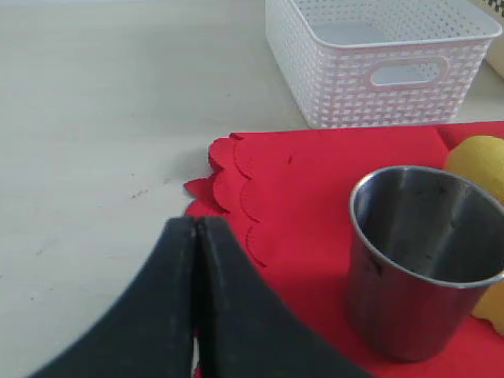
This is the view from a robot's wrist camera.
For the jaws to point directly at the cup, the camera frame direction is down.
The off-center distance of the cup from the gripper centerline is 13.1 cm to the right.
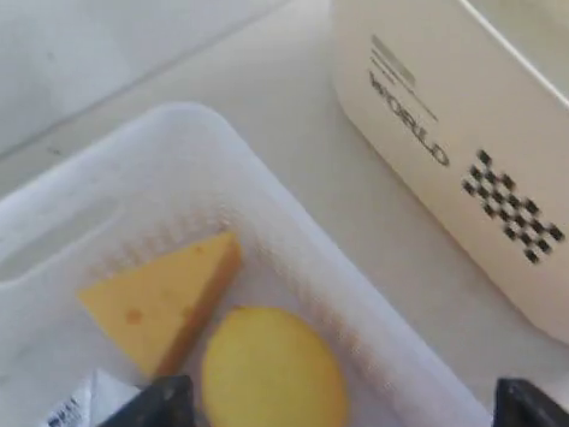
The off-center distance of the cheese from the gripper centerline is 7.8 cm to the left.
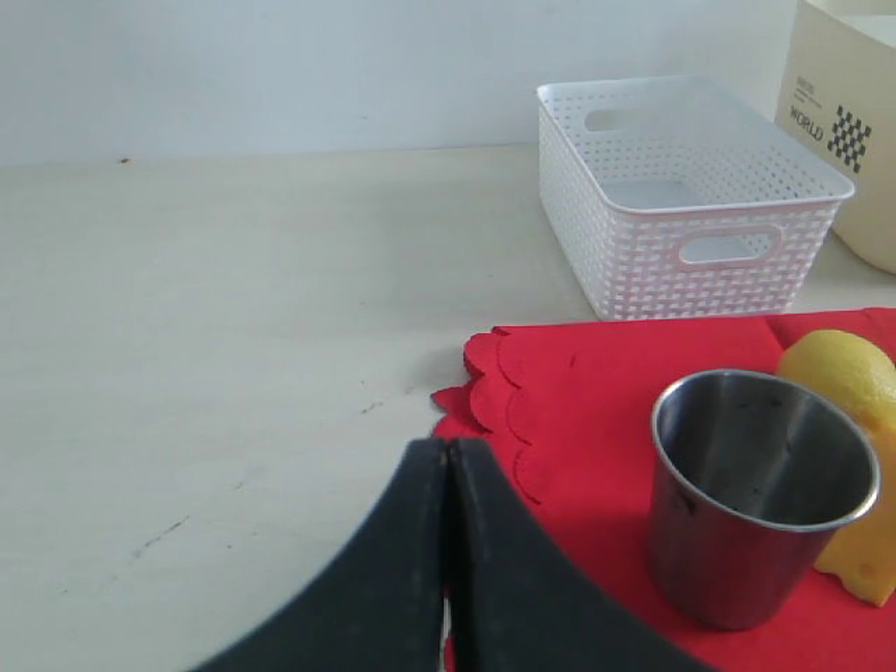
The off-center distance of the cup from the gripper centerline is 13.1 cm to the right.
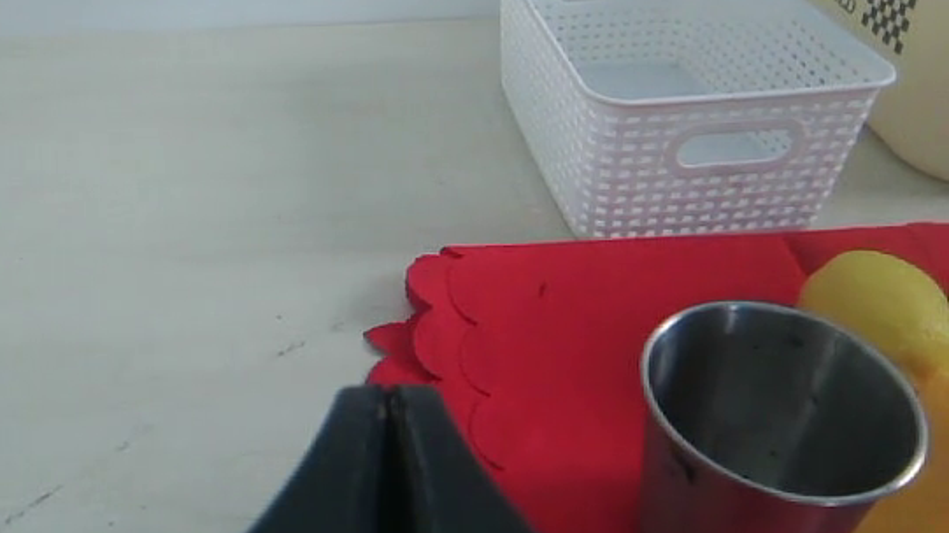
The off-center distance of the upright steel cup from the gripper centerline is 13.1 cm to the right.
